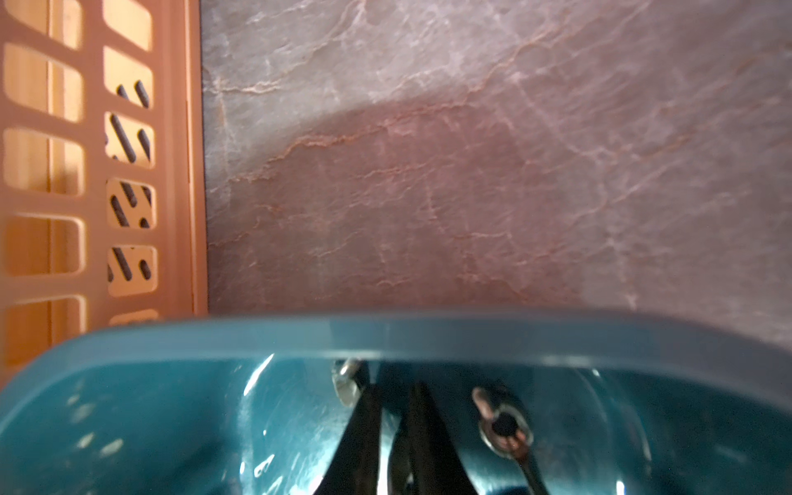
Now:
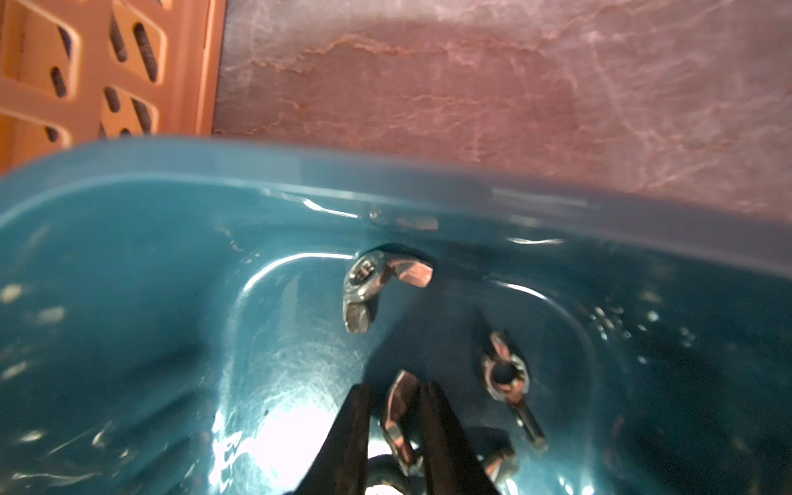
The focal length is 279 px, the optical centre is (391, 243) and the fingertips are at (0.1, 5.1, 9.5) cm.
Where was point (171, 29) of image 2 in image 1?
[158, 181]
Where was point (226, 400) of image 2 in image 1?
[252, 489]
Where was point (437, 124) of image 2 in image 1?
[391, 193]
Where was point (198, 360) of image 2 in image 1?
[220, 455]
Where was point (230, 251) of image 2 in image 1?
[227, 363]
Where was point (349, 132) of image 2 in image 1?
[316, 219]
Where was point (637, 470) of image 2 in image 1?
out of view
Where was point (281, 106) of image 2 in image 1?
[257, 211]
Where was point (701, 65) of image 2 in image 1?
[633, 73]
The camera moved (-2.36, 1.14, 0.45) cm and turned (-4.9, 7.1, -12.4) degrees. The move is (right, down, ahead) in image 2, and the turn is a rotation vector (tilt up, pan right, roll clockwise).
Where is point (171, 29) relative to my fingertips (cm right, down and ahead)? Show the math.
In image 1: (158, 181)
Lens distortion: small
Corrected for the turn = (158, 181) rotated by (4.9, -7.1, 12.4) degrees = (108, 85)
Shift in x = 108 − 171 = -63 px
Pixels from centre = 108 − 391 = -283 px
Depth = (focal length × move right − pixels from centre × move ahead) ÷ shift = (279 × (-2.36) − (-283) × 0.45) ÷ (-63) = (-658.44 − (-127.35)) ÷ (-63) = -531.09 ÷ (-63) = 8.4 cm
Right of the camera ≈ -6.7 cm
Down from the camera ≈ -6.1 cm
Offset = (right, down, depth) − fingertips = (-6.7, -6.1, 8.4) − (0.1, 5.1, 9.5) = (-6.8, -11.2, -1.1) cm
If I closed now, would that point be between the fingertips? no
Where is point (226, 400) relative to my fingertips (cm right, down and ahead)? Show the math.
In image 1: (252, 489)
Lens distortion: small
Corrected for the turn = (252, 489) rotated by (4.9, -7.1, 12.4) degrees = (168, 429)
Shift in x = 168 − 226 = -58 px
Pixels from centre = 168 − 391 = -223 px
Depth = (focal length × move right − pixels from centre × move ahead) ÷ shift = (279 × (-2.36) − (-223) × 0.45) ÷ (-58) = (-658.44 − (-100.35)) ÷ (-58) = -558.09 ÷ (-58) = 9.6 cm
Right of the camera ≈ -5.7 cm
Down from the camera ≈ 5.1 cm
Offset = (right, down, depth) − fingertips = (-5.7, 5.1, 9.6) − (0.1, 5.1, 9.5) = (-5.8, 0.0, 0.1) cm
If I closed now, would that point be between the fingertips? no
